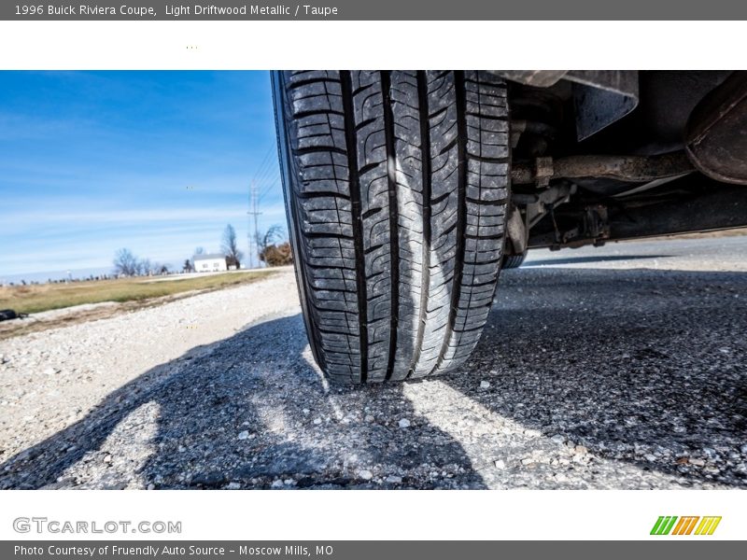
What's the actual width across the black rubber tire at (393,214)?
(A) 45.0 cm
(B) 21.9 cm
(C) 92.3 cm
(B) 21.9 cm
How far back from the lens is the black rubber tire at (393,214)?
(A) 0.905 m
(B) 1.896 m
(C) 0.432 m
(C) 0.432 m
